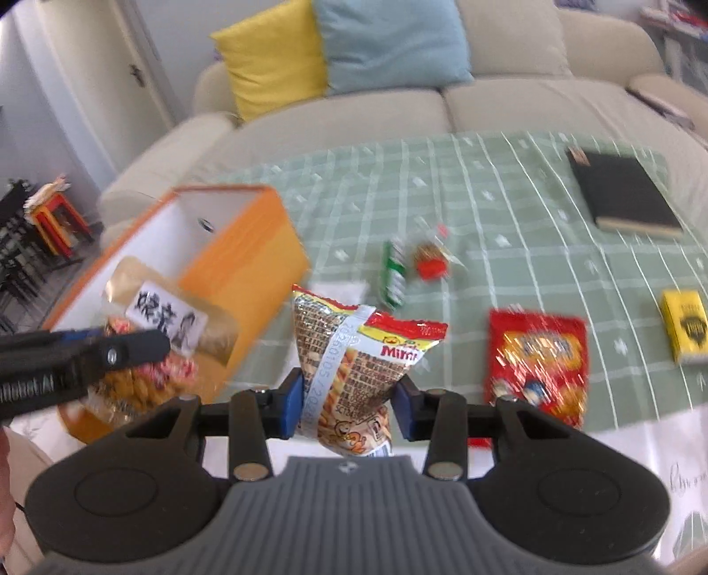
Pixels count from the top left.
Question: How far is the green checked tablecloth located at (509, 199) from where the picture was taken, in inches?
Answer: Depth: 15.3 in.

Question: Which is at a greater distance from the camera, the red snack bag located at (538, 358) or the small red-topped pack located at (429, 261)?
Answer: It would be the small red-topped pack.

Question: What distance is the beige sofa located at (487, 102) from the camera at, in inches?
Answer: It's 24.7 in away.

